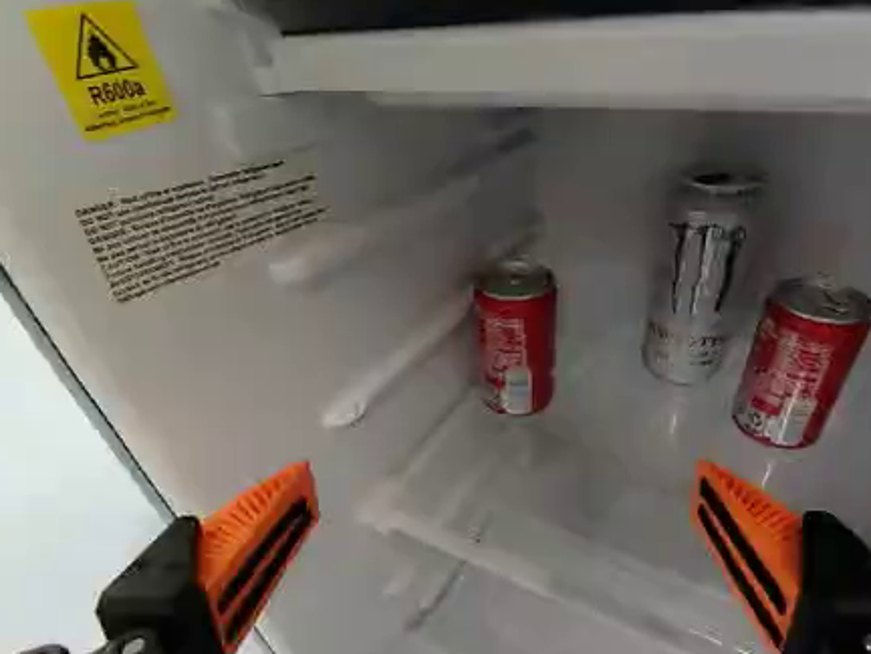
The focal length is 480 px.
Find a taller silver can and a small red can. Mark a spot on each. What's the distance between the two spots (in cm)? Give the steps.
Taller silver can: pixel (700, 281), depth: about 33.0 cm
Small red can: pixel (519, 338), depth: about 32.1 cm
Offset in the image plane: about 13.0 cm
Depth offset = 33.0 - 32.1 = 0.9 cm
Distance = sqrt(offset in the image plane^2 + depth offset^2) = sqrt(13.0^2 + 0.9^2) = 13.0 cm
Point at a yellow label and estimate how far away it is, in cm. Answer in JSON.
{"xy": [105, 65], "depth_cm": 13.6}
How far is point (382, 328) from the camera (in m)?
0.27
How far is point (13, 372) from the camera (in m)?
1.18
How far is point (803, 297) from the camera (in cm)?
29.1
